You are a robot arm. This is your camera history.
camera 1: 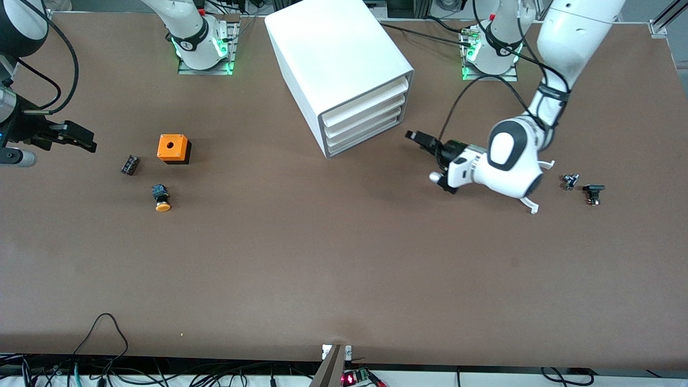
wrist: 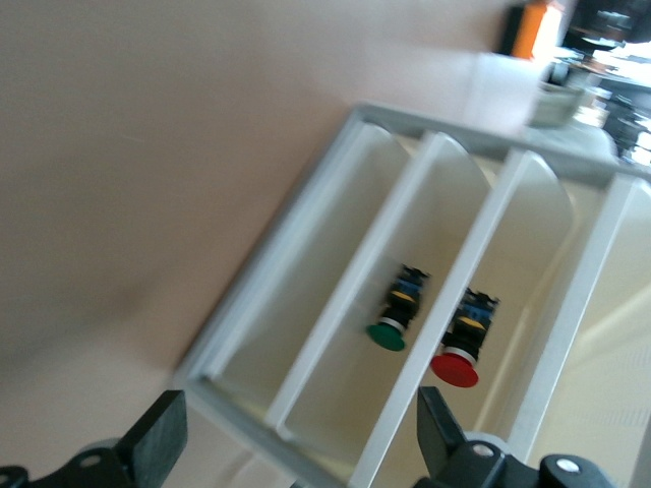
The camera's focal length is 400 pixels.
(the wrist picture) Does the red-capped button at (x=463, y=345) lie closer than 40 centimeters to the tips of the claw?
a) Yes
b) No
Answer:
a) Yes
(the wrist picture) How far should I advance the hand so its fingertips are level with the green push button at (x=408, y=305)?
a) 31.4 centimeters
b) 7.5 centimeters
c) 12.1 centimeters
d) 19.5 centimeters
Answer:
d) 19.5 centimeters
